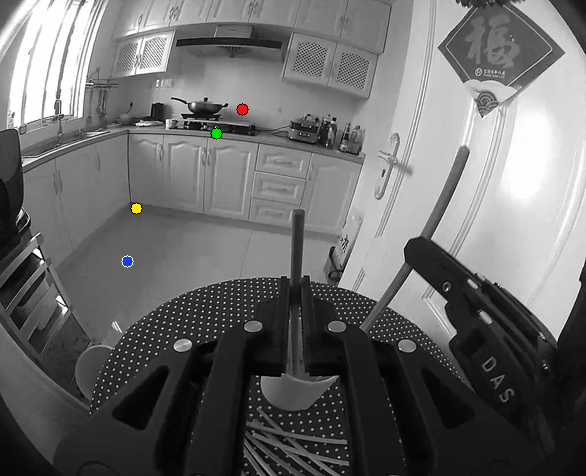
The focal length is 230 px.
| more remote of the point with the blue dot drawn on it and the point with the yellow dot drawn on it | the point with the yellow dot drawn on it |
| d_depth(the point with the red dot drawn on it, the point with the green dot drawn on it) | 33 cm |
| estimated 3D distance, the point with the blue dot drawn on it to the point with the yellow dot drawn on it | 79 cm |
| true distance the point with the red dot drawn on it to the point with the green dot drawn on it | 52 cm |
